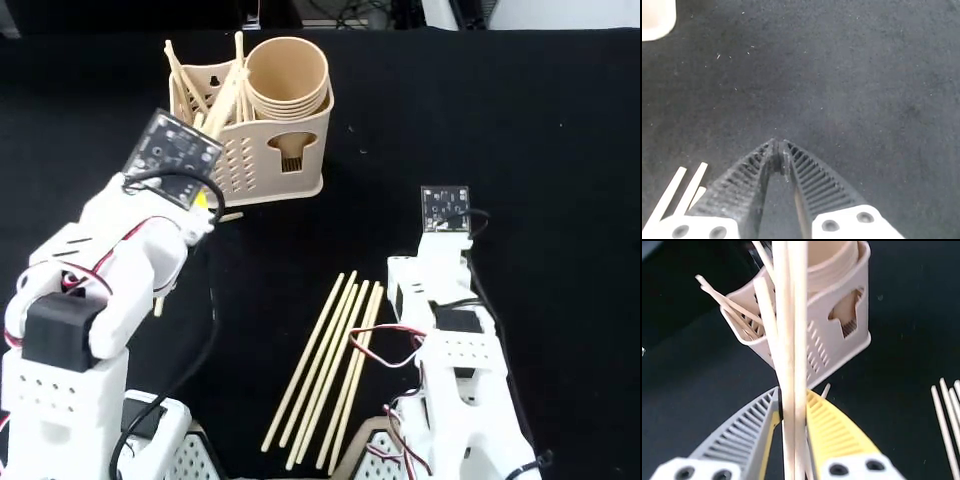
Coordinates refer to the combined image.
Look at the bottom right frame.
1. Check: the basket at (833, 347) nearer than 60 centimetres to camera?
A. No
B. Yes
B. Yes
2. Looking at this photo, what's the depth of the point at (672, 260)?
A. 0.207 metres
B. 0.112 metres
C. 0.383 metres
C. 0.383 metres
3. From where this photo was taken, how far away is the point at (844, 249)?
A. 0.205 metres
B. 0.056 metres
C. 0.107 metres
A. 0.205 metres
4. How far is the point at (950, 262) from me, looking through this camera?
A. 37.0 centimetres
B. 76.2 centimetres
A. 37.0 centimetres
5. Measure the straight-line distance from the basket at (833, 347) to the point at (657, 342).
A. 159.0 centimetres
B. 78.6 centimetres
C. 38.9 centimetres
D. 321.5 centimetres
C. 38.9 centimetres
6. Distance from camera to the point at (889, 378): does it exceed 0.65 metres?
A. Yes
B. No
B. No
